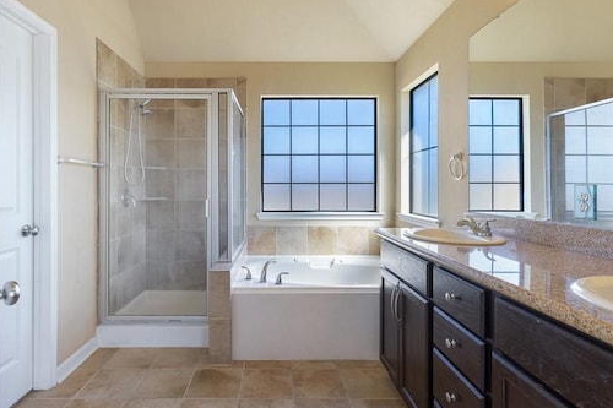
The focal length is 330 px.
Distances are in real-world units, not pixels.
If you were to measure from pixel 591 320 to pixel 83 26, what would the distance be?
2819 mm

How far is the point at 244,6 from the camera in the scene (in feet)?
9.14

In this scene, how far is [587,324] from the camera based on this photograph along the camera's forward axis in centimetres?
74

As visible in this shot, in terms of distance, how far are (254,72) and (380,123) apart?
1331 mm

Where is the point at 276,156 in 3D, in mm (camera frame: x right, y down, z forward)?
(-319, -490, 3363)

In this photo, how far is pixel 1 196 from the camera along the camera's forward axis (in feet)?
5.03

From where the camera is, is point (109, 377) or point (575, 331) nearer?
point (575, 331)

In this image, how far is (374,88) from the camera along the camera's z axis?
3.29m

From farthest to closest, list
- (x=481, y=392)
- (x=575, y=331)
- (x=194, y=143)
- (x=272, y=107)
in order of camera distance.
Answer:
1. (x=272, y=107)
2. (x=194, y=143)
3. (x=481, y=392)
4. (x=575, y=331)

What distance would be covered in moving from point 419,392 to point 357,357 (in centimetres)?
74

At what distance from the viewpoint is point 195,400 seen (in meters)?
1.81

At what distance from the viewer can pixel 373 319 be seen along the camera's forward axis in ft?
7.44

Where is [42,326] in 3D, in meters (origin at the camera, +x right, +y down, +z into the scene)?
(-1.48, 0.68, 1.79)

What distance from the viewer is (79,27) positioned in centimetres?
200

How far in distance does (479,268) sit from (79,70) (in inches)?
96.8

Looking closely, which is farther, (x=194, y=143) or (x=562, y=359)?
(x=194, y=143)

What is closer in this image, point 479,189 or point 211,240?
point 479,189

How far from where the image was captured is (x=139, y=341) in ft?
7.74

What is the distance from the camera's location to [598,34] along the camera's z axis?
1.37m

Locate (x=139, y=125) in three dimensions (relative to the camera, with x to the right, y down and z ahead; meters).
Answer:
(-1.38, -0.65, 2.62)

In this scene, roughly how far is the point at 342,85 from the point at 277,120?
723mm

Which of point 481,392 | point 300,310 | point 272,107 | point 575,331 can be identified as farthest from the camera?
point 272,107

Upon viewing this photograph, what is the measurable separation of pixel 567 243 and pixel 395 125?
2055 mm
